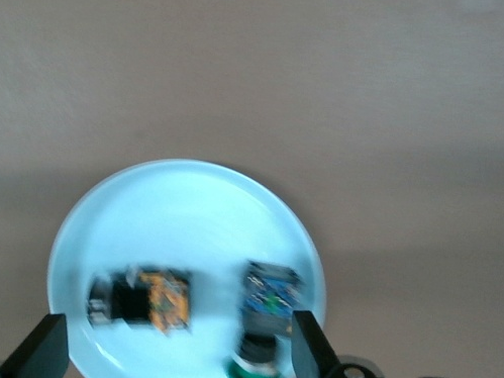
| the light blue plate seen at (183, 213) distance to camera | 27 centimetres |
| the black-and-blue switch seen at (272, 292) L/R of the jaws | right |
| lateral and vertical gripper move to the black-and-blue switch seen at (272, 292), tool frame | right 5 centimetres, down 2 centimetres |
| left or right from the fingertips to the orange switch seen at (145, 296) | left |
